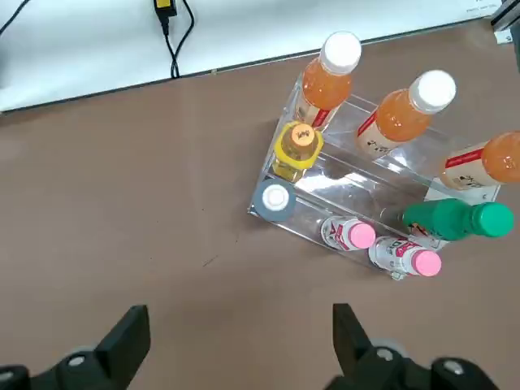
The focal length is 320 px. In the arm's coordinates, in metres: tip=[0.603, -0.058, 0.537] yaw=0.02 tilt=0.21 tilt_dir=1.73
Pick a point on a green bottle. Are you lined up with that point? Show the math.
Green bottle: pixel (448, 219)
Going straight down, the gripper lands at: (265, 244)
Offset right in the picture ~ 0.272 m
Offset up in the picture ~ 0.046 m
Picture right, in the arm's axes = (cos(yaw), sin(yaw)) = (cos(0.02), sin(0.02)) = (1.000, 0.020)
Picture up, in the arm's axes = (-sin(yaw), cos(yaw)) = (-0.020, 1.000)
Move = offset right * picture right + offset up * picture up = 0.272 * (1.000, 0.020) + 0.046 * (-0.020, 1.000) = (0.271, 0.051) m
New position = tip + move = (0.603, -0.058) + (0.271, 0.051) = (0.874, -0.007) m
Distance to move = sqrt(0.271**2 + 0.051**2) = 0.276 m
Lined up (within 0.02 m)? 0.276 >= 0.02, so no
